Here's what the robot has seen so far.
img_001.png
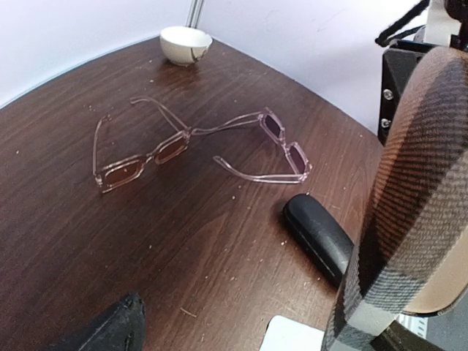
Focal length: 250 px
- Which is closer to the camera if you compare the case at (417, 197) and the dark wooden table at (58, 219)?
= case
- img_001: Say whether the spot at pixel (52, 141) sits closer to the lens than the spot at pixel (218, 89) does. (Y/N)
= Y.
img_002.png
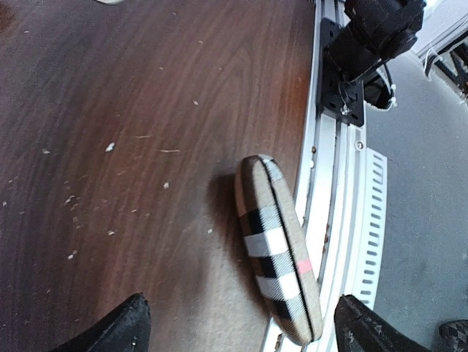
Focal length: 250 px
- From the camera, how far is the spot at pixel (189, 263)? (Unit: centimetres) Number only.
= 19.9
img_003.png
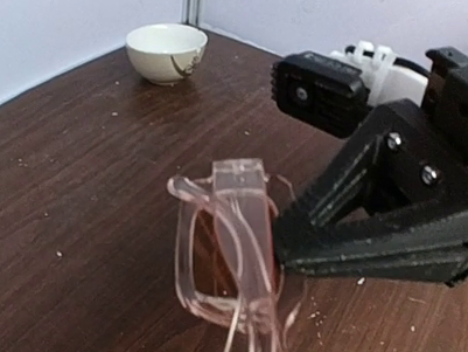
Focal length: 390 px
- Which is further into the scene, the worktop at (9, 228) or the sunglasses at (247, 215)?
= worktop
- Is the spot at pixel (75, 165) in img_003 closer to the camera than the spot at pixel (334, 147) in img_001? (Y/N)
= Y.
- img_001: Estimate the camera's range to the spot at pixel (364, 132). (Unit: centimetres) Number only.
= 59.5
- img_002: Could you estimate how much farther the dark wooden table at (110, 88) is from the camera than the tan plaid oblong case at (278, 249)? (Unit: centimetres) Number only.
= 5.6
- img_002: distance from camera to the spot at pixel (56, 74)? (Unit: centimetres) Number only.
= 20.1
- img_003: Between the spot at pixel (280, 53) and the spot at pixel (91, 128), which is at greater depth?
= spot at pixel (280, 53)
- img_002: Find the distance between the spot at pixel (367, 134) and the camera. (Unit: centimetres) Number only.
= 29.1
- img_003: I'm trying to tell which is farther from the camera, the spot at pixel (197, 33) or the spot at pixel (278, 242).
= spot at pixel (197, 33)
